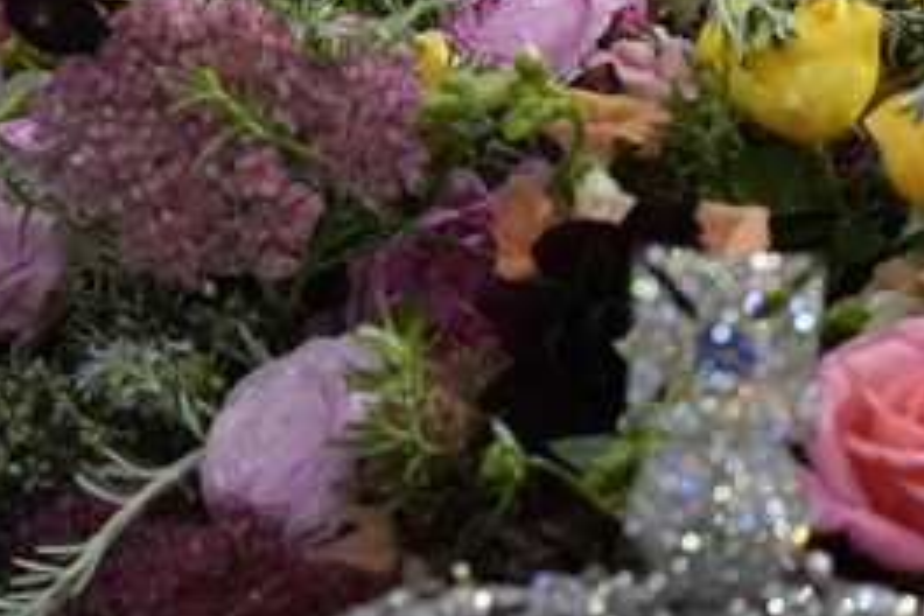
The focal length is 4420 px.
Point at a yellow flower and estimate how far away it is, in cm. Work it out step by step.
Position in the image: (806, 68)
Opposite edges: (729, 99), (876, 36)
Size in pixels = sqrt((876 - 729)^2 + (99 - 36)^2) = 160 px
True size ≈ 4.0 cm
Distance = focal length * true size / size in pixels = 4420 * 4.0 / 160 = 110.5 cm
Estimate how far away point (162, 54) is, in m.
1.116
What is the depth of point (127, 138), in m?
1.114
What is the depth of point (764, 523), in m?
0.902
